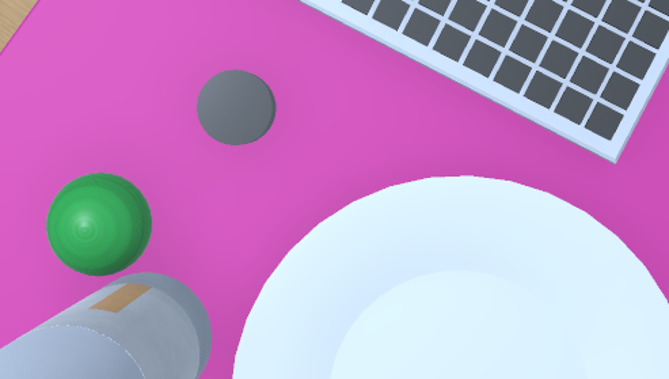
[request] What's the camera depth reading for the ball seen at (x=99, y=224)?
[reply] About 20.1 inches.
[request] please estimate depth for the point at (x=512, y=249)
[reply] About 21.6 inches.
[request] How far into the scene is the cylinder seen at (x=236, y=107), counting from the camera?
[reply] About 21.2 inches.
